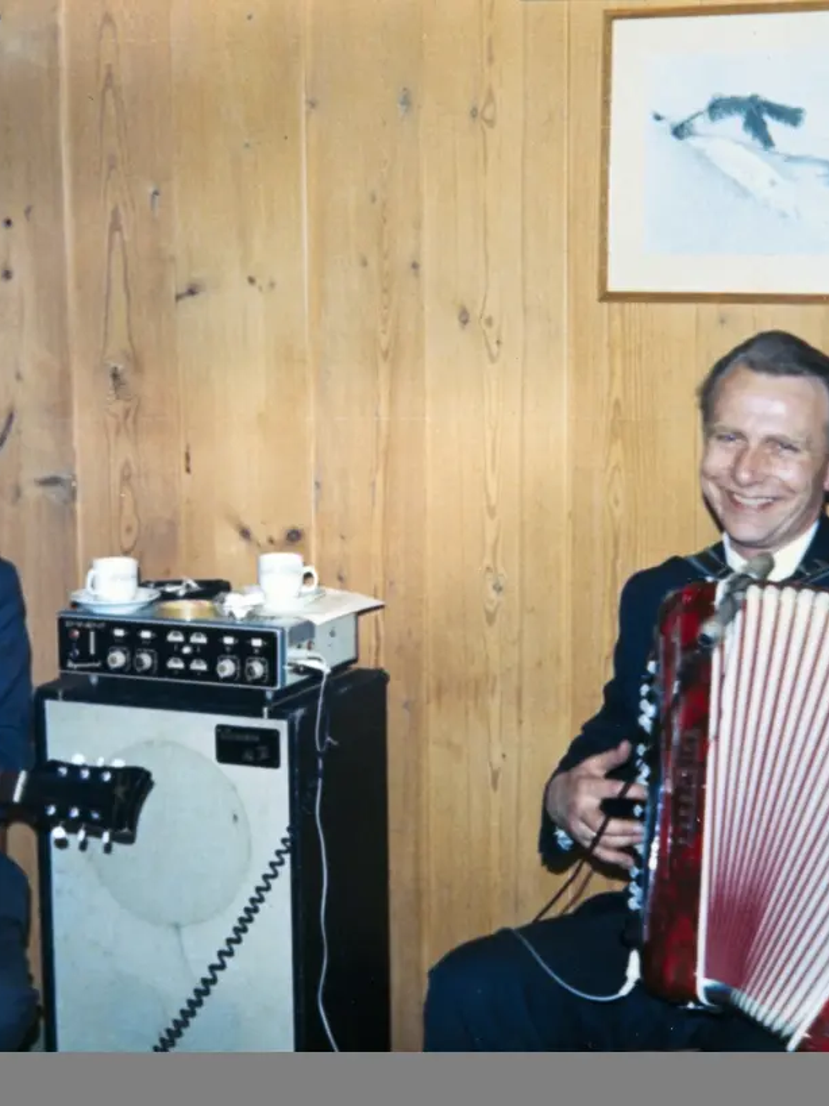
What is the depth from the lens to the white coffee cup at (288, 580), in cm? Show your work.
Edge pixels: (258, 580), (318, 580)
True size across the view ≈ 9.3 cm
Size in the image = 318 - 258 = 60 px
Focal length ≈ 1560 px
Distance = focal length * true size / size in the image = 1560 * 9.3 / 60 = 241.8 cm
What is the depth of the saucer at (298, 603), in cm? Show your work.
Edge pixels: (260, 608), (327, 598)
True size across the view ≈ 10.4 cm
Size in the image = sqrt((327 - 260)^2 + (608 - 598)^2) = 68 px
Distance = focal length * true size / size in the image = 1560 * 10.4 / 68 = 238.6 cm
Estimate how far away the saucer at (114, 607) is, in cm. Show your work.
Edge pixels: (70, 602), (156, 599)
True size across the view ≈ 13.2 cm
Size in the image = sqrt((156 - 70)^2 + (602 - 599)^2) = 86 px
Distance = focal length * true size / size in the image = 1560 * 13.2 / 86 = 239.4 cm
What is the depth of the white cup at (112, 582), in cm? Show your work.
Edge pixels: (86, 580), (139, 580)
True size across the view ≈ 8.2 cm
Size in the image = 139 - 86 = 53 px
Distance = focal length * true size / size in the image = 1560 * 8.2 / 53 = 241.4 cm
